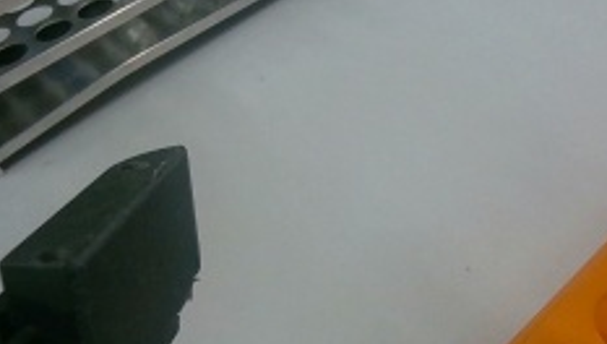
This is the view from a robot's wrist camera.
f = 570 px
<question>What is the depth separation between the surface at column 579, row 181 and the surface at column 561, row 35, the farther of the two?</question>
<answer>About 6.1 centimetres.</answer>
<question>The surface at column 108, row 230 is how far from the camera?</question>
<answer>About 7.4 centimetres.</answer>
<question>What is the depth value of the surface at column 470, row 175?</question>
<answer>About 22.3 centimetres.</answer>
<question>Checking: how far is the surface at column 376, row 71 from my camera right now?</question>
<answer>About 28.3 centimetres.</answer>
